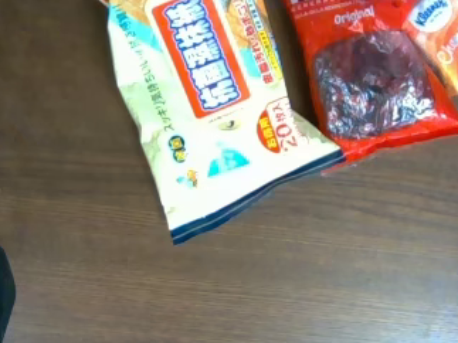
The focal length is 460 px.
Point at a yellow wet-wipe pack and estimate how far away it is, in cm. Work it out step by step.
Location: (230, 142)
Edges: (125, 99), (273, 40)
Size in the image = √((273 - 125)² + (99 - 40)²) = 159 px
Physical size ≈ 11.2 cm
Depth = focal length × physical size / size in the image = 460 × 11.2 / 159 = 32.4 cm
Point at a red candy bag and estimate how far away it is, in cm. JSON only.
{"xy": [384, 107], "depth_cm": 32.6}
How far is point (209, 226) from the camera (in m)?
0.339
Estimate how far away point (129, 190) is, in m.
0.345
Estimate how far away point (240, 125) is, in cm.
32.8
